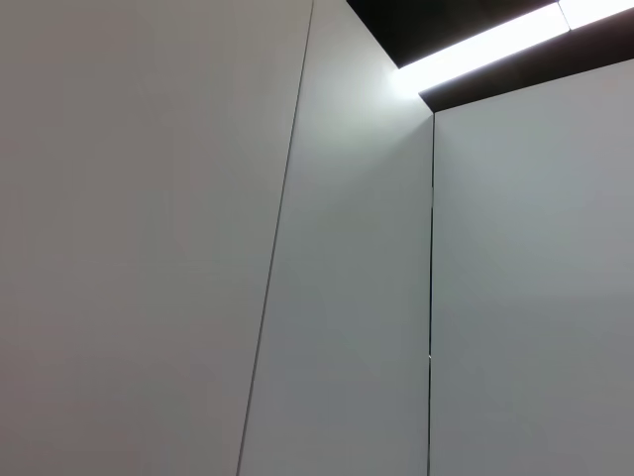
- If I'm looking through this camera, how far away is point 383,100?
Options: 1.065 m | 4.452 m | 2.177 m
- 1.065 m
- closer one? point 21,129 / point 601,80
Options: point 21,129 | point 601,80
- point 21,129
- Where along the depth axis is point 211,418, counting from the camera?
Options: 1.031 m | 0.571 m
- 0.571 m
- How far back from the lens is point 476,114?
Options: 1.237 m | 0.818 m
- 1.237 m
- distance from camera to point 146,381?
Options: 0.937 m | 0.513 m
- 0.513 m
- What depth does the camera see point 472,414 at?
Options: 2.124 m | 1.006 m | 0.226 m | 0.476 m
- 1.006 m
